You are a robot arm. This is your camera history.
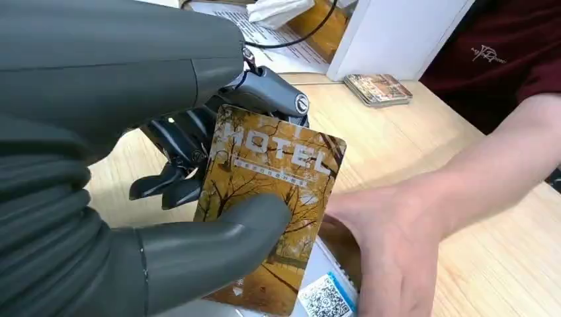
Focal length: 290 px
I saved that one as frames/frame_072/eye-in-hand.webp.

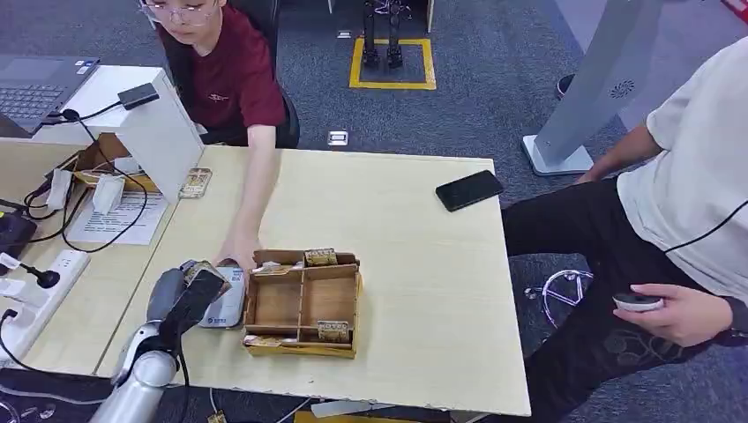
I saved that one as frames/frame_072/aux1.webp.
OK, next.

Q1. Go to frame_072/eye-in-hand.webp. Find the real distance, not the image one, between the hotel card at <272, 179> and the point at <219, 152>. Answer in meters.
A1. Measured point to point, the hotel card at <272, 179> and the point at <219, 152> are 0.036 m apart.

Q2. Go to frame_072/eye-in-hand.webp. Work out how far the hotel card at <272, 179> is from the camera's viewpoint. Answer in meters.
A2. Relative to the camera, the hotel card at <272, 179> sits at a depth of 0.175 m.

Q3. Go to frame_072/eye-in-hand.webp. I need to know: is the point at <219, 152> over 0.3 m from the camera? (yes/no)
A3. no

